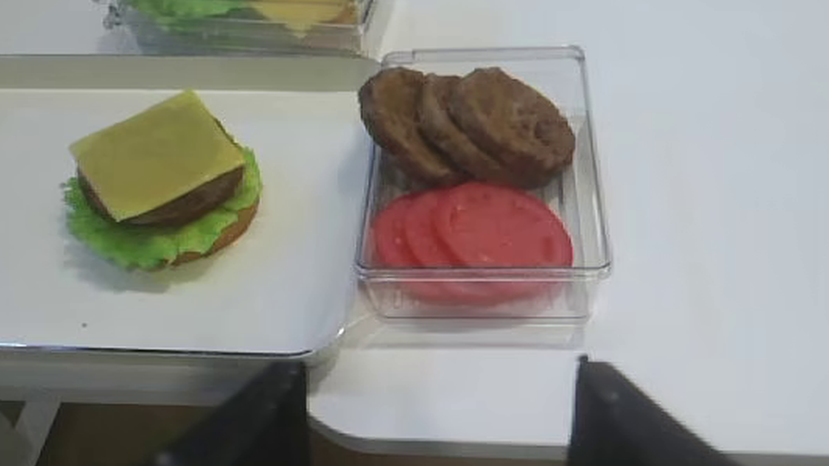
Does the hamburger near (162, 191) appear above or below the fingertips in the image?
above
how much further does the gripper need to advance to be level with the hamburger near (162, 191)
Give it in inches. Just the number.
12.4
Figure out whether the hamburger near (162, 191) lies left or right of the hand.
left
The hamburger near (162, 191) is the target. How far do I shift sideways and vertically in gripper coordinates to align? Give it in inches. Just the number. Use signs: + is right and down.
(-6.2, 2.2)
